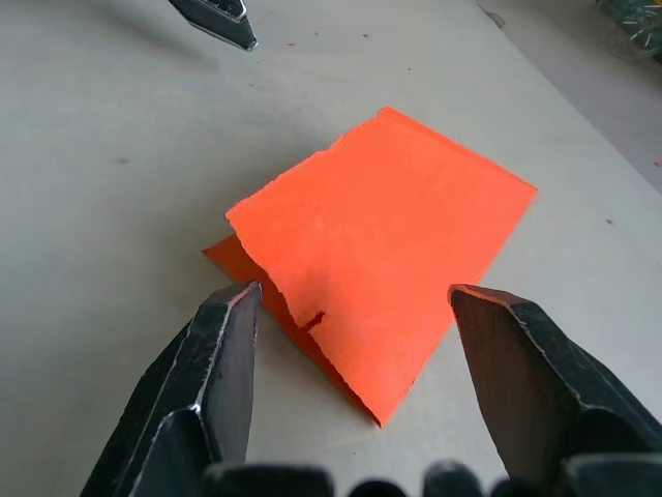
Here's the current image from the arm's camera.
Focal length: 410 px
In this image, the depth of the spot at pixel (538, 65) is roughly 0.29 m.
In this image, the depth of the spot at pixel (86, 129) is roughly 0.15 m.
In this image, the depth of the spot at pixel (326, 393) is roughly 0.12 m.
In this image, the depth of the spot at pixel (384, 117) is roughly 0.17 m.
In this image, the depth of the spot at pixel (294, 315) is roughly 0.12 m.
In this image, the depth of the spot at pixel (355, 457) is roughly 0.11 m.
